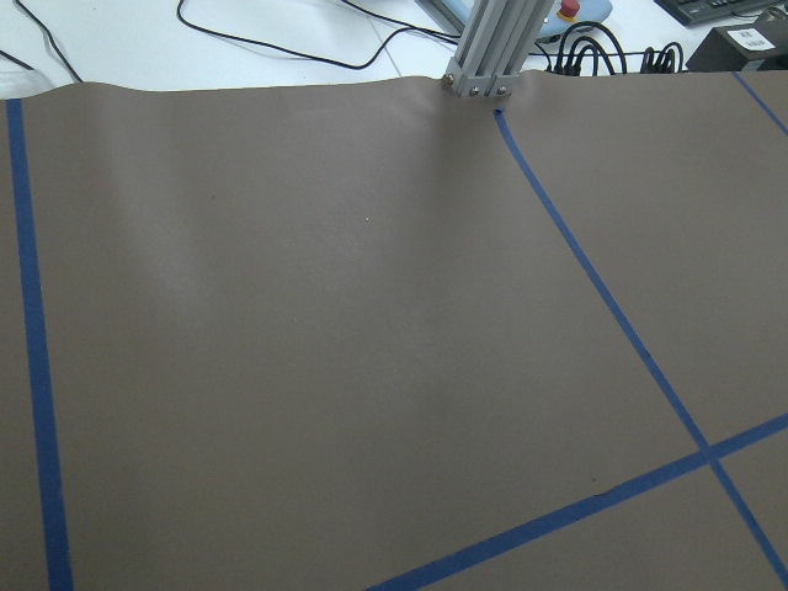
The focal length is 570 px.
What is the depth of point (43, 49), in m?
0.598
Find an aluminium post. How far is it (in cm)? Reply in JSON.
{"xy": [486, 48], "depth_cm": 51.0}
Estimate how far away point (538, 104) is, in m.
0.581
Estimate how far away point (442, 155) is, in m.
0.503
